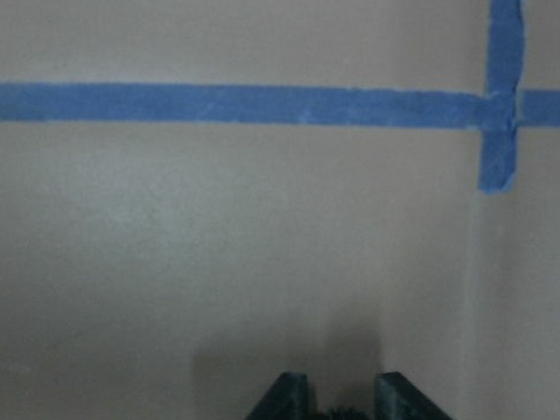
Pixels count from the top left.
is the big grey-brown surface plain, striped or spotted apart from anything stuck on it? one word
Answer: plain
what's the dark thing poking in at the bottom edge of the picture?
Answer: it looks like the tips of the robot's gripper.
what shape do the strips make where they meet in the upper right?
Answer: a cross
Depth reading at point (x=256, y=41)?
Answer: 158 mm
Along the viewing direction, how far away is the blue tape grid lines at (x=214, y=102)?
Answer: 159 mm
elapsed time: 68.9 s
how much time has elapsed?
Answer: 68.9 s
